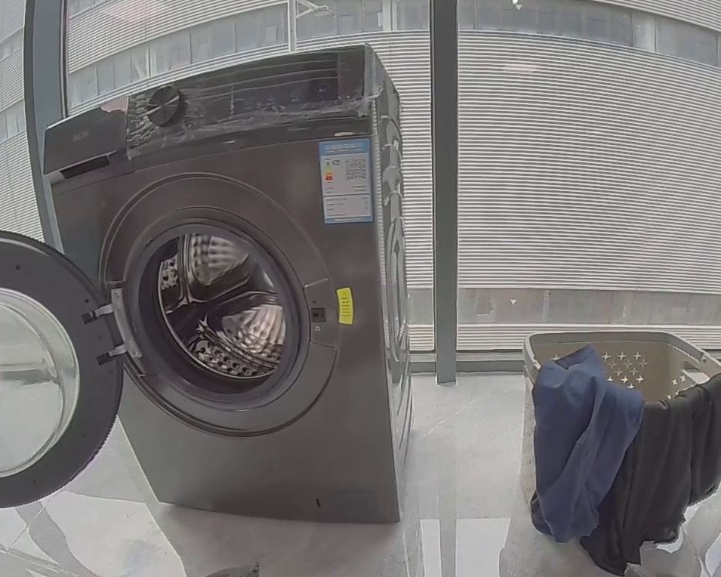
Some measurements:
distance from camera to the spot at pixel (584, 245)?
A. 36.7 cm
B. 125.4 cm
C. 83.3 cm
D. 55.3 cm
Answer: B
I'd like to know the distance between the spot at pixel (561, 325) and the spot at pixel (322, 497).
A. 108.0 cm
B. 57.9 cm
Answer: A
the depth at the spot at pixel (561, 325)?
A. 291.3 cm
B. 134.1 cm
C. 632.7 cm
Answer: B
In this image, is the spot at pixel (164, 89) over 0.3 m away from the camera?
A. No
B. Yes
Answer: B
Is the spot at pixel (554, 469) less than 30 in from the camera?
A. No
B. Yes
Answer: B
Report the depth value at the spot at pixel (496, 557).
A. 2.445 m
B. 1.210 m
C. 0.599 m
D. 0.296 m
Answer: C
